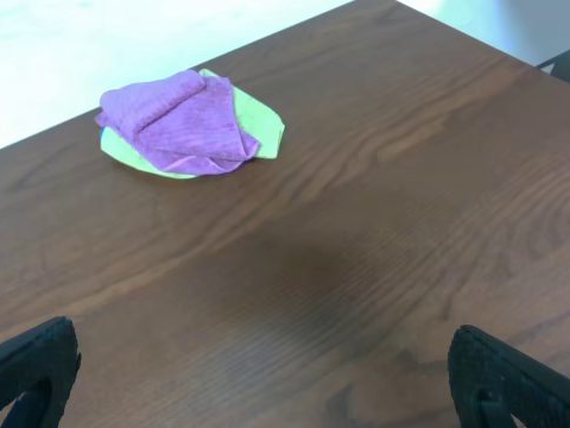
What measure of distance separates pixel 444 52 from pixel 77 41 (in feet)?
1.777

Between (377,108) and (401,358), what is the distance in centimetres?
32.6

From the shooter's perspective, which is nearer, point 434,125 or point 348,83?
point 434,125

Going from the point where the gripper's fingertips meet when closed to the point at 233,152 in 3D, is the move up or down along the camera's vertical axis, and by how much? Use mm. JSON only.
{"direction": "up", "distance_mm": 105}

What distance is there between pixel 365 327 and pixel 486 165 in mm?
239

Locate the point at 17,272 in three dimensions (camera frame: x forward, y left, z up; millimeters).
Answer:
(410, 300, -66)

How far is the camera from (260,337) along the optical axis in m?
0.346

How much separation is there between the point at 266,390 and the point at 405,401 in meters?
0.110

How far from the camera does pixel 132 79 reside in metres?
0.610

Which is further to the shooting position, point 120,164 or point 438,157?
point 120,164

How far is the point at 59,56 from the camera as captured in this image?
540 mm

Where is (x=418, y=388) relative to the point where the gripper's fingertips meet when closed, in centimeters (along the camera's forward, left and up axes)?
(21.7, -11.2, -10.4)

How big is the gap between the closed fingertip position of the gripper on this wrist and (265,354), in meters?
0.258

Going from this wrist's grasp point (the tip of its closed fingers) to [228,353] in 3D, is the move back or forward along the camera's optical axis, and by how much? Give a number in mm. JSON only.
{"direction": "forward", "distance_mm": 245}

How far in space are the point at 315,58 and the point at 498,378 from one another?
1.955ft

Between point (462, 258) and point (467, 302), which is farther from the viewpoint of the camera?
point (462, 258)

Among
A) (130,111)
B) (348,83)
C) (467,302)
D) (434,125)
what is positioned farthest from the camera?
(348,83)

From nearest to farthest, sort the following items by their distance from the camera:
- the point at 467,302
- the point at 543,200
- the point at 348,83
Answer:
the point at 467,302, the point at 543,200, the point at 348,83

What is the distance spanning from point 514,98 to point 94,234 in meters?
0.548

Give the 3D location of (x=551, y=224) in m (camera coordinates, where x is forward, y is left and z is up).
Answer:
(0.392, -0.260, -0.010)

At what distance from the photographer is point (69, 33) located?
0.531m

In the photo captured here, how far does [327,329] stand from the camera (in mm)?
346

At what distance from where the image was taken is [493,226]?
0.396m

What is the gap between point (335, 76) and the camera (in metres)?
0.573

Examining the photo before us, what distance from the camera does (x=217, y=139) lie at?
44.0 centimetres

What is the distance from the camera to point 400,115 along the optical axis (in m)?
0.508

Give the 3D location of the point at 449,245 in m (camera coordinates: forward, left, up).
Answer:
(0.387, -0.160, -0.031)
